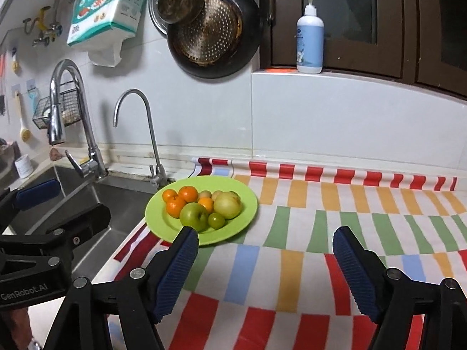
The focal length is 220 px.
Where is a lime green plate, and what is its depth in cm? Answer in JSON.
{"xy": [166, 226], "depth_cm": 34.8}
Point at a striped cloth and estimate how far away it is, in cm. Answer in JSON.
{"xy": [267, 312], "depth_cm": 23.3}
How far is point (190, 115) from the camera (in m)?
0.52
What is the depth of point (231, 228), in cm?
35.0
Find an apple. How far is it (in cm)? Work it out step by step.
Location: (194, 215)
Edge pixels: (181, 210), (208, 222)
Size in pixels = √((208 − 181)² + (222 − 210)²) = 30 px
True size ≈ 4.9 cm
Distance from the camera = focal length × true size / size in pixels = 220 × 4.9 / 30 = 35.9 cm
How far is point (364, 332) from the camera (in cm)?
19.2
